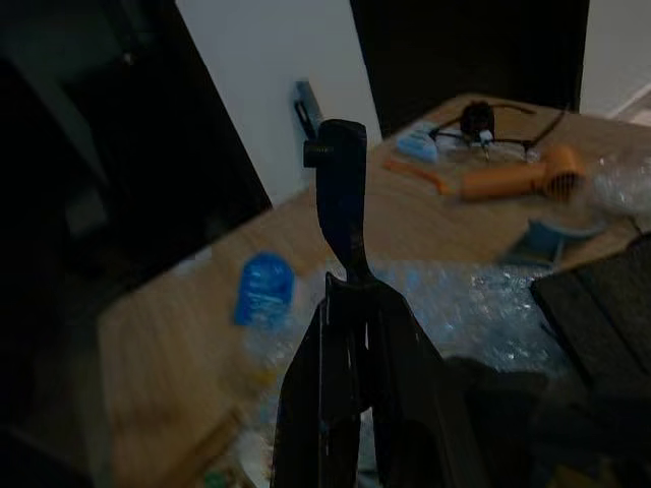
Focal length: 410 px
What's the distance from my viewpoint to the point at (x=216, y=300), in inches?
18.6 inches.

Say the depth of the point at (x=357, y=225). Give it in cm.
9.6 centimetres.

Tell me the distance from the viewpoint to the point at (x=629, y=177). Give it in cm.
35.0 centimetres.

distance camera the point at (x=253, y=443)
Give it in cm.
31.5 centimetres.

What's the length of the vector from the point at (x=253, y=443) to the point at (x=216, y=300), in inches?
7.6 inches.

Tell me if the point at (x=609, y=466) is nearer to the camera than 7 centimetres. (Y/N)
N.

